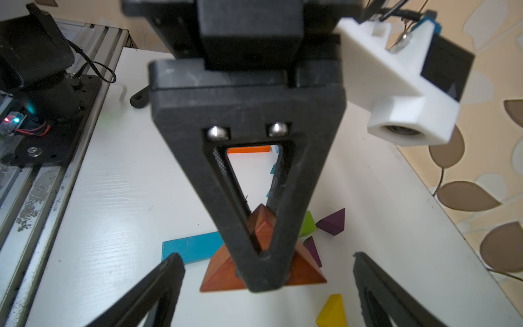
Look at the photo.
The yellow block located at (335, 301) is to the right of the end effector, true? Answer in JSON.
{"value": true}

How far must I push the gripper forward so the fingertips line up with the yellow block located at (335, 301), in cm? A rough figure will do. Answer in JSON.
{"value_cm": 9}

